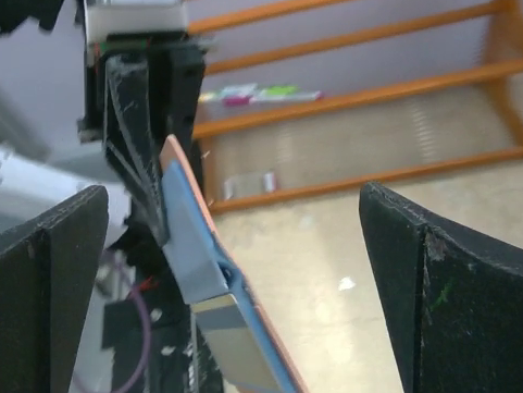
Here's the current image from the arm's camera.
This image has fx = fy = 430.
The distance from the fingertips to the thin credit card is 4.7 inches.
